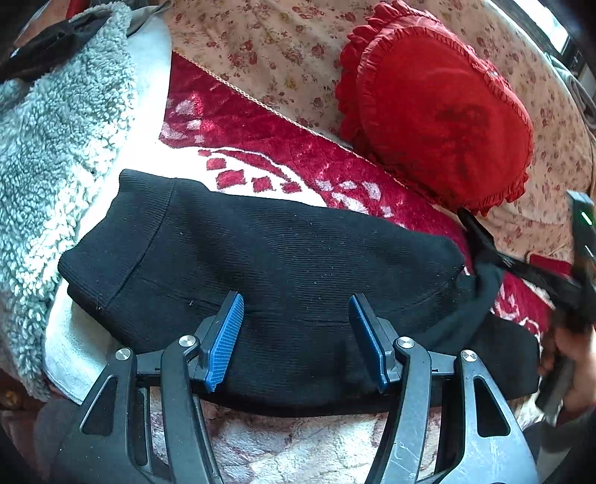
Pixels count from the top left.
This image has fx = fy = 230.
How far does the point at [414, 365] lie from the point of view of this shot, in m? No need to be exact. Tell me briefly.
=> The distance between the lens and the point at [414, 365] is 0.06 meters.
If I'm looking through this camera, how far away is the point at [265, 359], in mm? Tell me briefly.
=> Measured from the camera, the point at [265, 359] is 117 millimeters away.
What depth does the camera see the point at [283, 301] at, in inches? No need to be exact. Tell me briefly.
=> From where the picture was taken, the point at [283, 301] is about 5 inches away.
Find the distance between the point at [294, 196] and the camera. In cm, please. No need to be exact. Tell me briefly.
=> Relative to the camera, the point at [294, 196] sits at a depth of 22 centimeters.
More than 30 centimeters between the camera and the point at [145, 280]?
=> no
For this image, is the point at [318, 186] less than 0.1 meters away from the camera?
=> no
